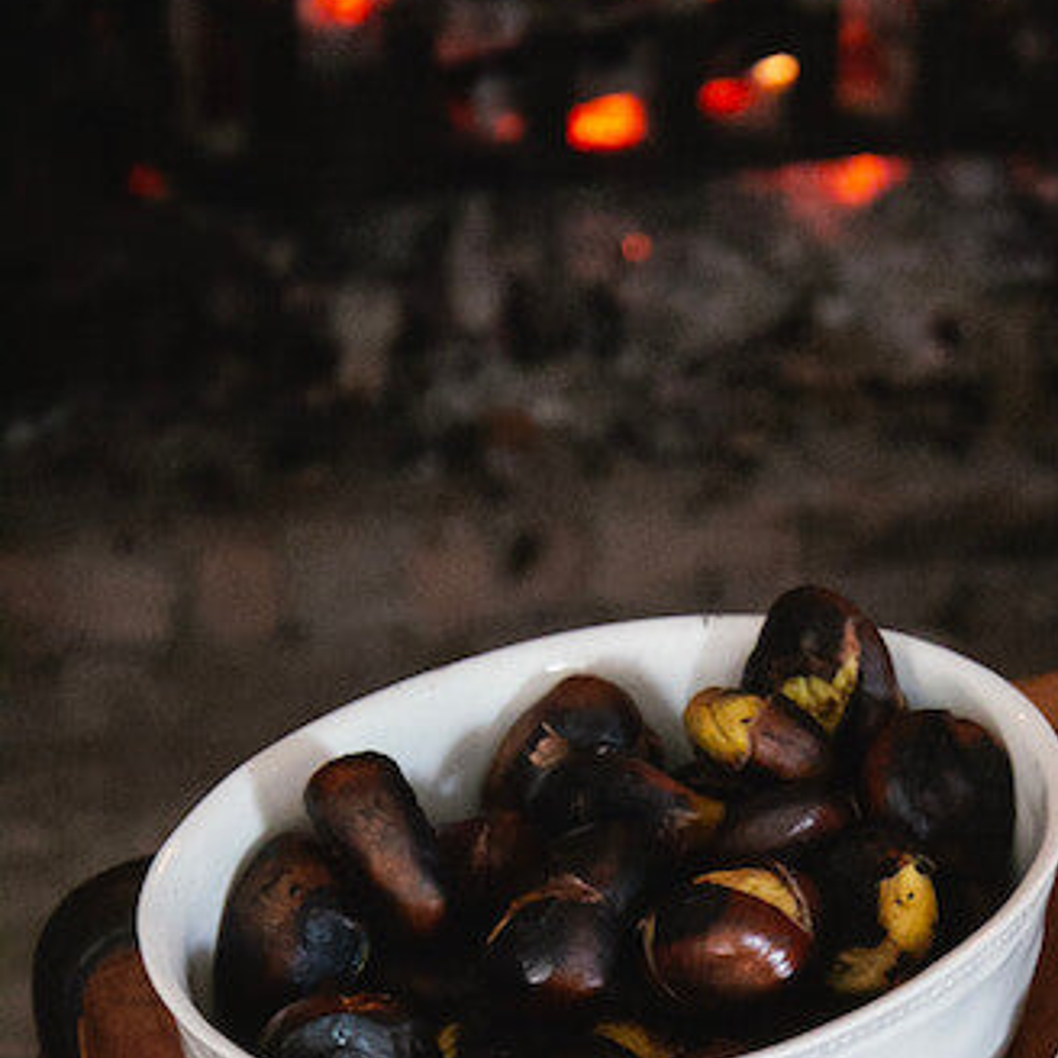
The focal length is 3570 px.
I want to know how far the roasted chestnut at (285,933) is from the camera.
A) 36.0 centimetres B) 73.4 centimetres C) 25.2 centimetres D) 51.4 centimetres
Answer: B)
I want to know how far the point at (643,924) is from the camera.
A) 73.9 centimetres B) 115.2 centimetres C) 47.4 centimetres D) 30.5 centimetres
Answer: A)
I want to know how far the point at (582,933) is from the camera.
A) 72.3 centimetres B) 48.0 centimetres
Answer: A)
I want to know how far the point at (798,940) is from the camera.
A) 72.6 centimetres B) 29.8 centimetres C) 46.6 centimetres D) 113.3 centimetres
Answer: A)
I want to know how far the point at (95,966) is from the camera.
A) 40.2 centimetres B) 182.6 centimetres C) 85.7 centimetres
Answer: C)
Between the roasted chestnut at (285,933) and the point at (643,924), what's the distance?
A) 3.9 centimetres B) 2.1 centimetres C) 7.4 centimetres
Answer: C)
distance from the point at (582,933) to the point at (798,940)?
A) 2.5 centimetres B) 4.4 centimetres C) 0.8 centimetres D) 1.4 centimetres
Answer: B)
